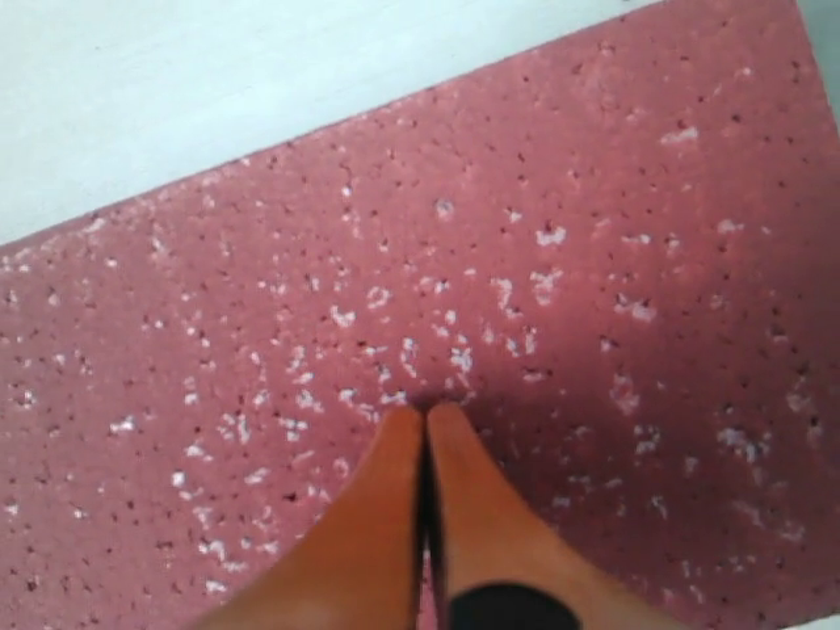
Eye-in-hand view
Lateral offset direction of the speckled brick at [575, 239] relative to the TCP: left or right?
Right, as far as I can tell.
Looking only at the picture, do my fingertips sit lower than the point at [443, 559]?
No.
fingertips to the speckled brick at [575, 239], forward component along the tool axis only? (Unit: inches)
0.6 in in the pointing direction.
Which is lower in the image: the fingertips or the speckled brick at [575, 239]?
In the image, the fingertips appear lower than the speckled brick at [575, 239].
